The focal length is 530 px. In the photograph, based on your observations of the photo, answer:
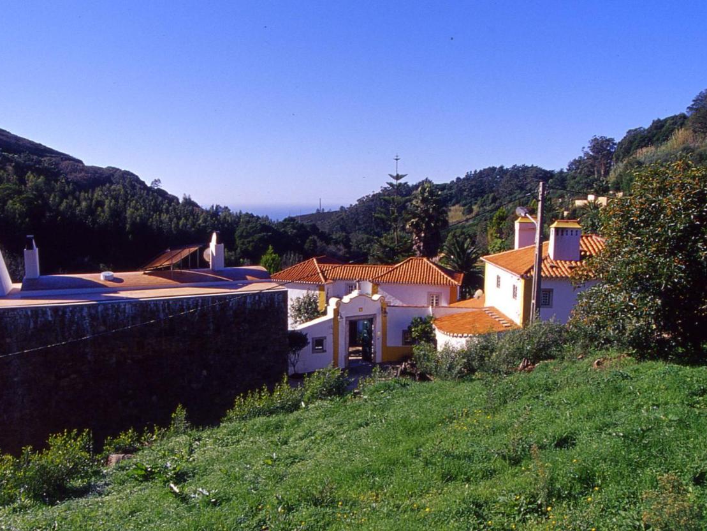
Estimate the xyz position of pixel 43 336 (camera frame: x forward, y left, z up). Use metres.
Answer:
(11.84, 6.88, -1.58)

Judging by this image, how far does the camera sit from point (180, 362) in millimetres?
13469

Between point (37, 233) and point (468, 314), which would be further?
point (37, 233)

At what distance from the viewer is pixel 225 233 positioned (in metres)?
43.1

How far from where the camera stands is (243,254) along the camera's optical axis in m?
40.5

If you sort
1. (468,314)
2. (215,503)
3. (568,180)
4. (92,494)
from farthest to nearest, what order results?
1. (568,180)
2. (468,314)
3. (92,494)
4. (215,503)

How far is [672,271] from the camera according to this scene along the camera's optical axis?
7.79m

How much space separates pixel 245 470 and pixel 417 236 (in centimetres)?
3229

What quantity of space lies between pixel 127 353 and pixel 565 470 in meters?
10.7

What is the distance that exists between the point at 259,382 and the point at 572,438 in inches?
401

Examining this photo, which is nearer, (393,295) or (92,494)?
(92,494)

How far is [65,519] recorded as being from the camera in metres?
6.06

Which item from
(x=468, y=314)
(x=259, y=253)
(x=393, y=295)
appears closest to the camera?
(x=468, y=314)

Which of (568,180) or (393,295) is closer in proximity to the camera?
(393,295)

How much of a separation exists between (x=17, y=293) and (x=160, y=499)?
11121 millimetres

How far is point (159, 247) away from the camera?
36.8 meters

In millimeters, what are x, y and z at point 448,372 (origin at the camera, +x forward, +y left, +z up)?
(11183, -1992, -2239)

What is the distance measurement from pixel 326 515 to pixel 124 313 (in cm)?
922

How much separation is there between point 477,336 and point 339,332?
24.0 feet

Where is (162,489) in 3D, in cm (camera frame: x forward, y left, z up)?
(670, 240, -281)

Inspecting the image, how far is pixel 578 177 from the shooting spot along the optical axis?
56.0 metres

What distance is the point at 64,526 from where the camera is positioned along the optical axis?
583cm

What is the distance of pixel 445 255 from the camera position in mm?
30368
